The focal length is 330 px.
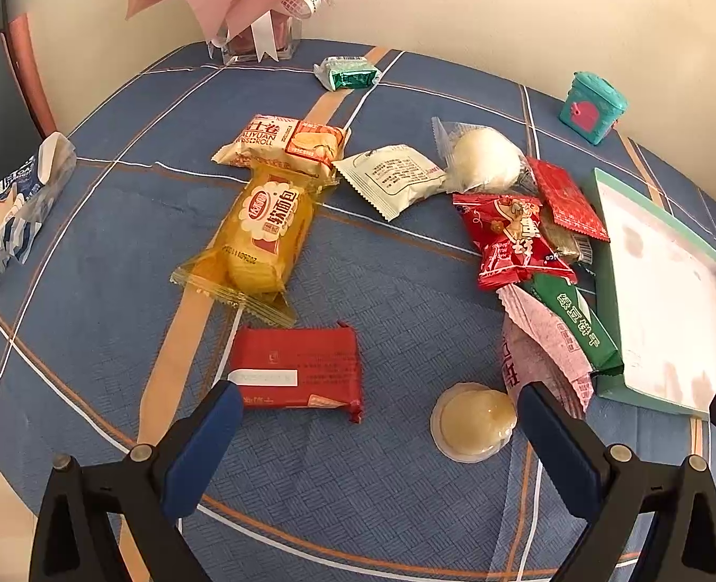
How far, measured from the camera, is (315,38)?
448 millimetres

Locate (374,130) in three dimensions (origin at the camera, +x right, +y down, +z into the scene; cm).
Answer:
(1.4, -15.4, 28.5)

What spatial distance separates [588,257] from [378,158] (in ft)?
0.602

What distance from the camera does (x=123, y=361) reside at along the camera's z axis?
0.170 m

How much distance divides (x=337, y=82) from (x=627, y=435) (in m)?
0.438

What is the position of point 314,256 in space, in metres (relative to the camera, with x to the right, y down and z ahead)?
(-0.029, -0.023, 0.216)

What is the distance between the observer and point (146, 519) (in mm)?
43

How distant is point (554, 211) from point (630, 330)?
122 mm

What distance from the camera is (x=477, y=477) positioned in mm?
152

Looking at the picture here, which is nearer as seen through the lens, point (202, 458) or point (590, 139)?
point (202, 458)

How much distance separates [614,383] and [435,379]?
124 mm

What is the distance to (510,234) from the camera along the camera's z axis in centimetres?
18.4

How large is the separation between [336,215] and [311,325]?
0.282 ft

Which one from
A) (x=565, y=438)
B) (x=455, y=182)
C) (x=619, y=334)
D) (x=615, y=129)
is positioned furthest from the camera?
(x=615, y=129)

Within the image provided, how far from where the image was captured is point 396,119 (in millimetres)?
298

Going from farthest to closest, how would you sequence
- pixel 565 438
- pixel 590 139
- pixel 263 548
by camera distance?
pixel 590 139, pixel 263 548, pixel 565 438

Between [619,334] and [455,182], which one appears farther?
[455,182]

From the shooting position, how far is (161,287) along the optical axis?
0.197 meters

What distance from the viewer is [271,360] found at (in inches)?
6.23

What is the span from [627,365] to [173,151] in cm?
44.8

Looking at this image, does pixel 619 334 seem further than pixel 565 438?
Yes

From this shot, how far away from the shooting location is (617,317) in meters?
0.172

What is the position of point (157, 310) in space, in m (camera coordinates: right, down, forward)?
(-0.136, 0.013, 0.189)
